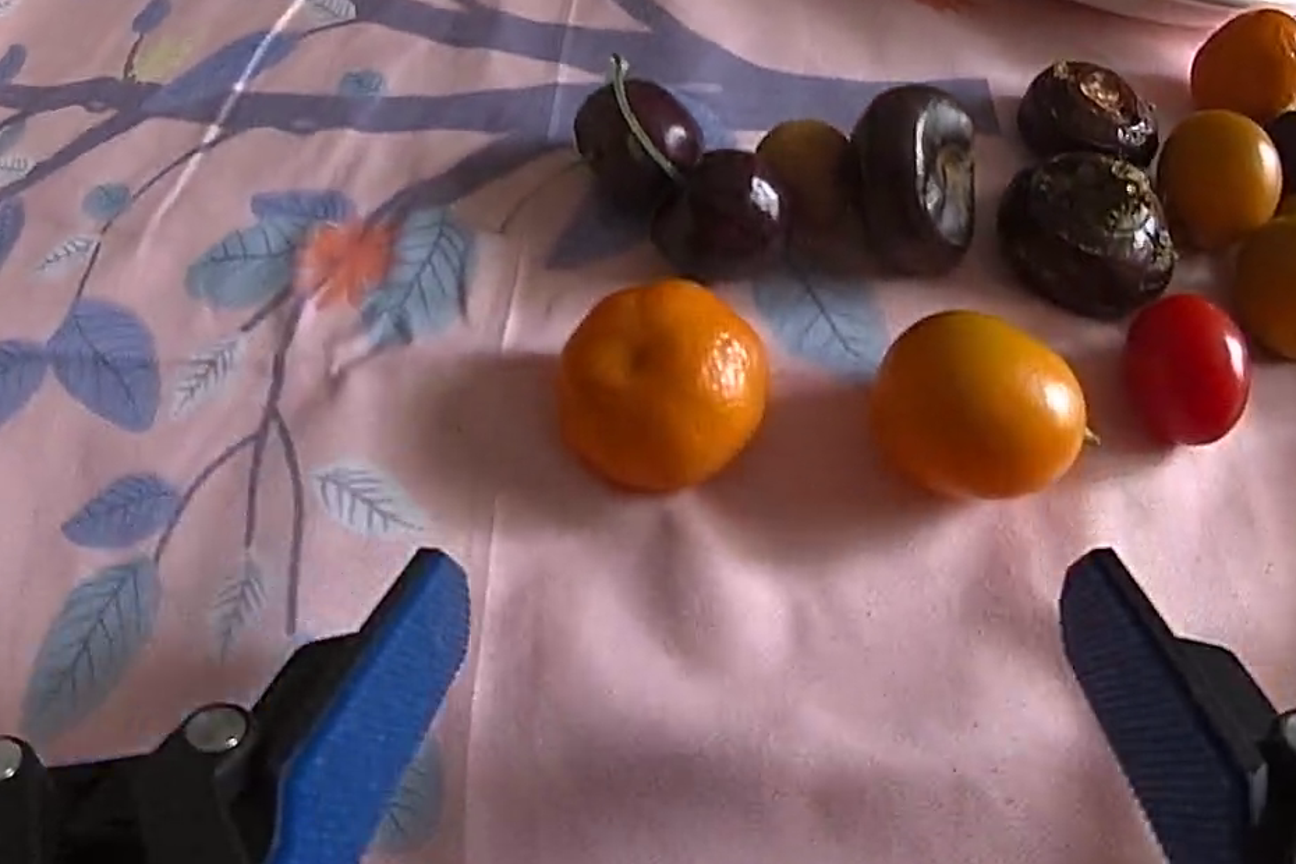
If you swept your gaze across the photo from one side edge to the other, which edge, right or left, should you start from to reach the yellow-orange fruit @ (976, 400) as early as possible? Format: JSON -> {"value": "right"}
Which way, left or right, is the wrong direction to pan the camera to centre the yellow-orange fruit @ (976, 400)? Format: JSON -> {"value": "left"}
